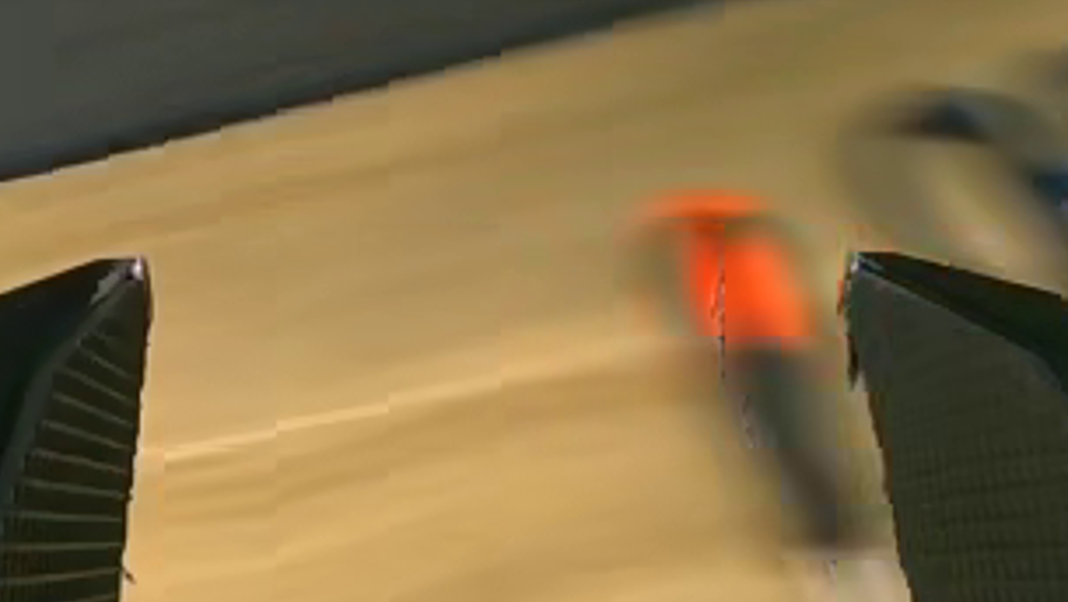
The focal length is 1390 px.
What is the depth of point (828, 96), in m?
0.330
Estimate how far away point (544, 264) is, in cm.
31.6
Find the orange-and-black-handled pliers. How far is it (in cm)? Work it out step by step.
Pixel: (733, 288)
Edge pixels: (700, 195), (842, 549)
Size in pixels = √((842 − 700)² + (549 − 195)²) = 381 px
Real size ≈ 8.2 cm
Distance from the camera = focal length × real size / size in pixels = 1390 × 8.2 / 381 = 29.9 cm
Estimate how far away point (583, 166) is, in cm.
33.0
